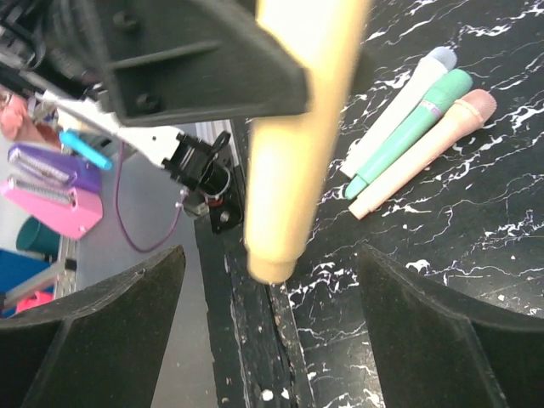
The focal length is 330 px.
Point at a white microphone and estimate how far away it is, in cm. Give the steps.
Position in the image: (440, 59)
Edge pixels: (340, 168), (449, 49)
Size in the image = sqrt((449 - 340)^2 + (168 - 49)^2) = 161 px
True size: about 22.9 cm
Depth = focal length * true size / size in the image = 330 * 22.9 / 161 = 46.9 cm
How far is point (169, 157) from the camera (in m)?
0.532
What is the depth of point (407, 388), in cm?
9.0
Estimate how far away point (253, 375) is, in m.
0.488
